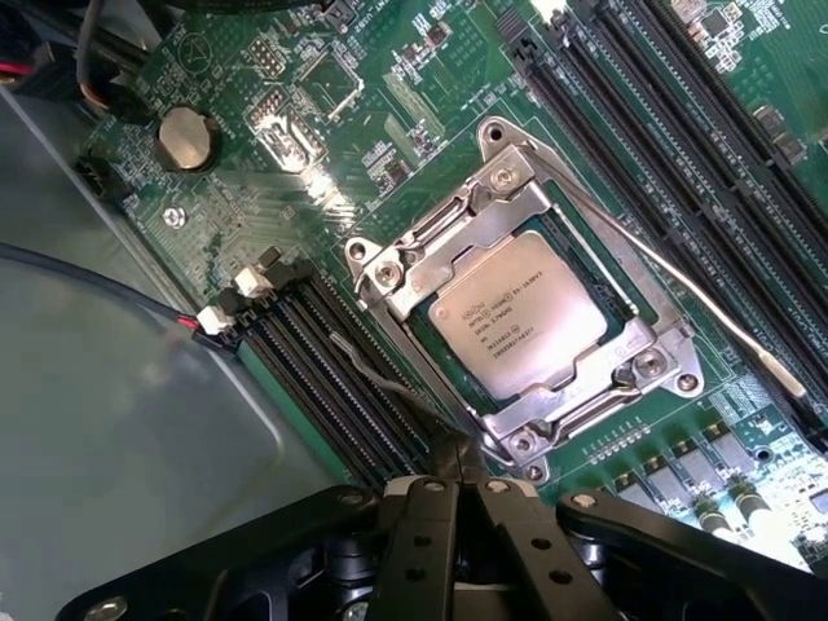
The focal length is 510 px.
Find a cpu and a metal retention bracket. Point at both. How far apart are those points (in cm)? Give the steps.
Cpu: at (516, 318), depth ~ 15.4 cm
Metal retention bracket: at (497, 214), depth ~ 14.9 cm
Gap across the image ~ 3.1 cm
Depth gap = 15.4 - 14.9 = 0.5 cm
Straight-line distance = sqrt(gap across the image**2 + depth gap**2) = sqrt(3.1**2 + 0.5**2) = 3.1 cm
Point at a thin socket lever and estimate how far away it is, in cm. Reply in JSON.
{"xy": [670, 268], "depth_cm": 14.4}
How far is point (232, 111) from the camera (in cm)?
17.0
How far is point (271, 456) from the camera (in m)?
0.176
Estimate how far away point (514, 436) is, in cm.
16.3
